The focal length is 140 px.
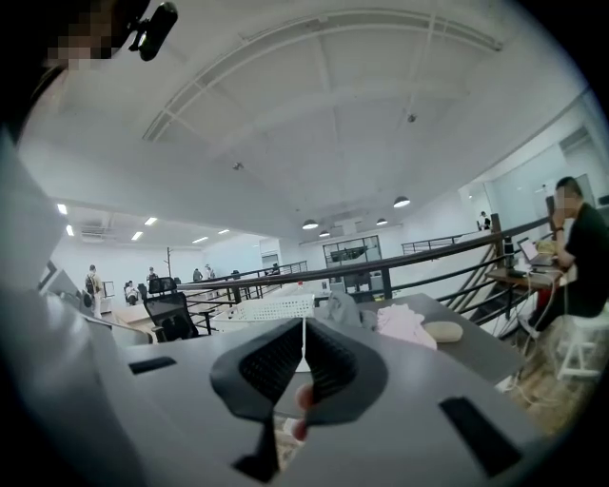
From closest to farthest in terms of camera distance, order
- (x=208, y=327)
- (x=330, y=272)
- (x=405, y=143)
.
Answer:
(x=330, y=272) < (x=208, y=327) < (x=405, y=143)

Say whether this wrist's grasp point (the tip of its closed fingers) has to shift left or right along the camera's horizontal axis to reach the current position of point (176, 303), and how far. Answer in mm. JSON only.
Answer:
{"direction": "left", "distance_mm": 1514}

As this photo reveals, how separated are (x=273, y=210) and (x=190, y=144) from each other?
127.71 inches

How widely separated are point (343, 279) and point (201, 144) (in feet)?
27.66

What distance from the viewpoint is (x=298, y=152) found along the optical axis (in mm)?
3034

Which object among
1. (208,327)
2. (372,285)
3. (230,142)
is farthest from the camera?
(372,285)

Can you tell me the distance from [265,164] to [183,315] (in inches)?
135.15

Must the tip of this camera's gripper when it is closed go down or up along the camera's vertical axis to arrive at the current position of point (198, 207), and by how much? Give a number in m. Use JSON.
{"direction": "up", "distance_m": 0.834}

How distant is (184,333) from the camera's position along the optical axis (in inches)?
46.22

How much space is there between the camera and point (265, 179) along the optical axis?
369.6 cm

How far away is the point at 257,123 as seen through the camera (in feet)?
6.83

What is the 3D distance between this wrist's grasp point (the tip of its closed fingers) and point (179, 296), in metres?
2.06

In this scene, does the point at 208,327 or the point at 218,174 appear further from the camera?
the point at 218,174

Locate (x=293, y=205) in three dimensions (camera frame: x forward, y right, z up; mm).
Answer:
(5365, -471, 1567)

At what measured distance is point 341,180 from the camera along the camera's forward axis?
427.4 centimetres

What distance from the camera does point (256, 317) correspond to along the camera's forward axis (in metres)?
0.65

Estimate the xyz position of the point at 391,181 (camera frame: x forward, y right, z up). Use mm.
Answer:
(4349, 3004, 2305)

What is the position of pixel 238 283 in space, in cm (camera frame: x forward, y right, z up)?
(133.8, -67.5, -37.2)

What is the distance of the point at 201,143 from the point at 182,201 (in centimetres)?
117.5

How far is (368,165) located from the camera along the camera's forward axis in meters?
3.63

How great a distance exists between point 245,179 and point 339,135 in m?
2.58

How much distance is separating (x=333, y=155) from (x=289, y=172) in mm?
1241

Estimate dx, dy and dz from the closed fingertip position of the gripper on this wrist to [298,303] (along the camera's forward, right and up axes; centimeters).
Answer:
(52.5, -2.8, -20.9)

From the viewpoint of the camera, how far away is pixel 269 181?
149.79 inches

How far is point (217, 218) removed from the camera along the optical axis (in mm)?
2903

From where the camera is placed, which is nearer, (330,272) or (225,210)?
(330,272)

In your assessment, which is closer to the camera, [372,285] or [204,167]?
[204,167]
